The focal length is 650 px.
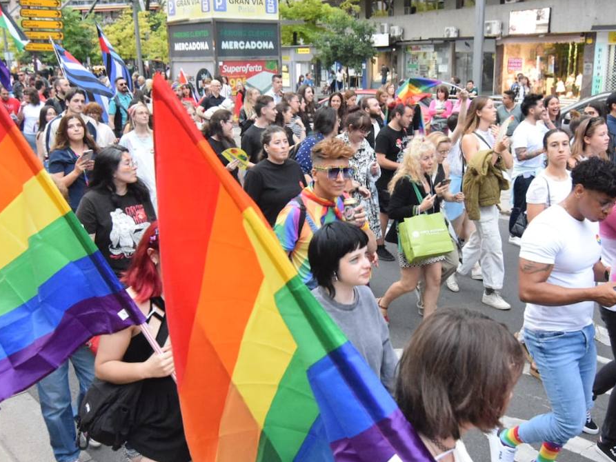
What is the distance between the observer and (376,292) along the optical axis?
695 cm

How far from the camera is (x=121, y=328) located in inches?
98.2

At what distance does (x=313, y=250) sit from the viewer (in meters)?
2.92

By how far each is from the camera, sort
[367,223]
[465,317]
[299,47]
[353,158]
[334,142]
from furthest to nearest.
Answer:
[299,47] → [353,158] → [367,223] → [334,142] → [465,317]

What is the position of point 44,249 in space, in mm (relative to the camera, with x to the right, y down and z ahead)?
(-993, 69, 2472)

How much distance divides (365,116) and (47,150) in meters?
3.86

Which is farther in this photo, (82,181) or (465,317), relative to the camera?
(82,181)

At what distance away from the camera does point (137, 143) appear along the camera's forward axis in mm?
6814

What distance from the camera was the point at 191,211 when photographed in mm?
2120

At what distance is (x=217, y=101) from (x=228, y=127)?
5.83 metres

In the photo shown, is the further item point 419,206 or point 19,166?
point 419,206

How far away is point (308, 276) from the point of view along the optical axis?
4129mm

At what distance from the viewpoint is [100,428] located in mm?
2519

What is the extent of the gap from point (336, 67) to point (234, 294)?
33531 millimetres

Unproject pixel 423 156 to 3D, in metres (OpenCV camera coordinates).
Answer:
(0.94, -0.61, 5.24)

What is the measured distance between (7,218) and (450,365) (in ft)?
5.91

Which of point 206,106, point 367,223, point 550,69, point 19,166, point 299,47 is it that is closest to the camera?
point 19,166

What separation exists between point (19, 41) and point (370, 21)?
23.3 meters

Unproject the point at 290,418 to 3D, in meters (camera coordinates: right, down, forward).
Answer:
(-0.05, 0.52, 1.80)

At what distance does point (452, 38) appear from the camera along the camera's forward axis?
34.5 meters

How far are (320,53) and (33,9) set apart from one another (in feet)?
49.1

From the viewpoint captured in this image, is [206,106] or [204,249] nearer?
[204,249]

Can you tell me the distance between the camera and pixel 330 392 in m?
1.63
